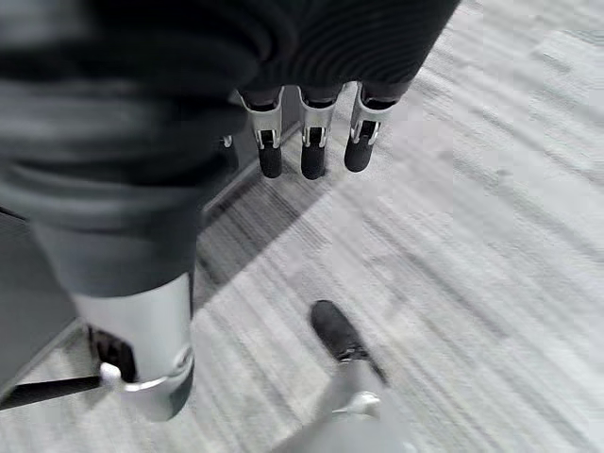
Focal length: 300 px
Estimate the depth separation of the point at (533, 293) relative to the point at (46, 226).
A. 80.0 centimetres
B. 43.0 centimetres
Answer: B.
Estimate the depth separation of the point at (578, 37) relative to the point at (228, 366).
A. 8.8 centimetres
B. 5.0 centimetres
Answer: A.
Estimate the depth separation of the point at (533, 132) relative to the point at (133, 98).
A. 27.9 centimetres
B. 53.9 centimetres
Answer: B.
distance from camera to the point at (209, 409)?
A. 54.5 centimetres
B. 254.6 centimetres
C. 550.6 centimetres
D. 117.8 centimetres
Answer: A.
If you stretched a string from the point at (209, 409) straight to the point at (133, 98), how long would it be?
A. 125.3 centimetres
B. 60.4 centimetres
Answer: B.
